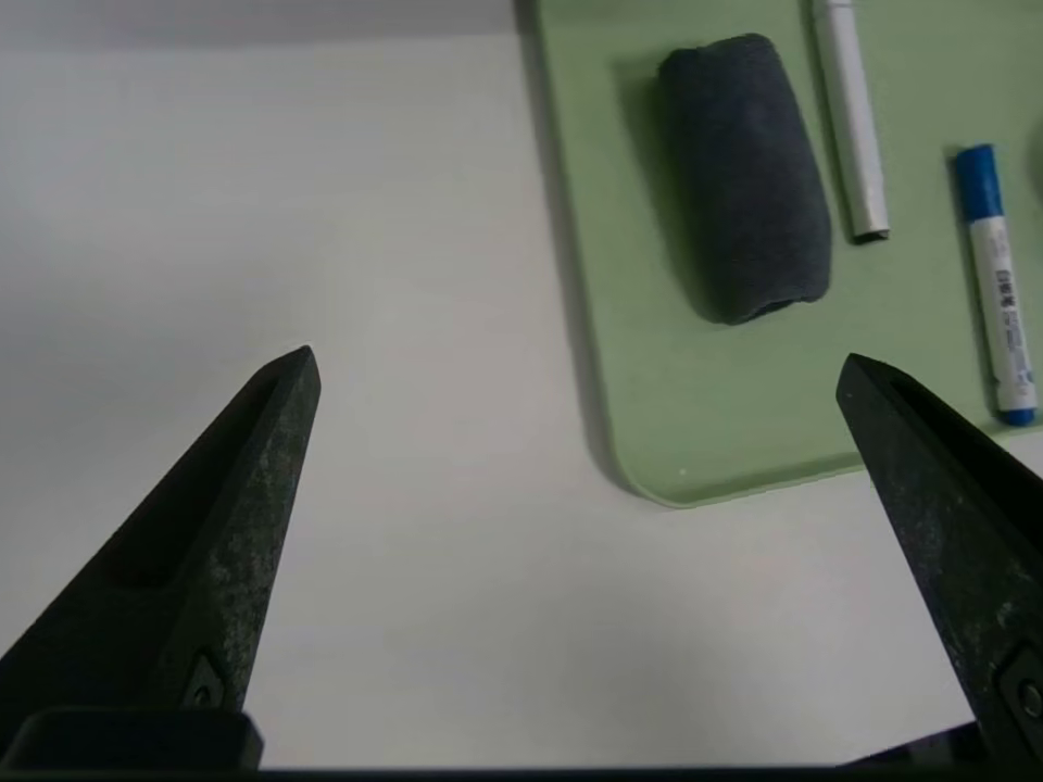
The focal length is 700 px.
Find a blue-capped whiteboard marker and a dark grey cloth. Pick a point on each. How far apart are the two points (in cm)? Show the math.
Blue-capped whiteboard marker: at (1017, 400), depth ≈ 35.6 cm
Dark grey cloth: at (737, 131), depth ≈ 29.4 cm
Gap across the image ≈ 19.9 cm
Depth gap = 35.6 - 29.4 = 6.2 cm
Distance = √(gap across the image² + depth gap²) = √(19.9² + 6.2²) = 20.8 cm
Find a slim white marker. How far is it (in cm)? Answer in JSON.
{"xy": [849, 79], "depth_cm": 34.2}
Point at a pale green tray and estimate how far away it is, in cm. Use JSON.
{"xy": [1013, 74], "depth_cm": 38.6}
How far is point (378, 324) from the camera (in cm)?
29.6
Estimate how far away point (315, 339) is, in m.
0.290
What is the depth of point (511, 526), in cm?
30.5
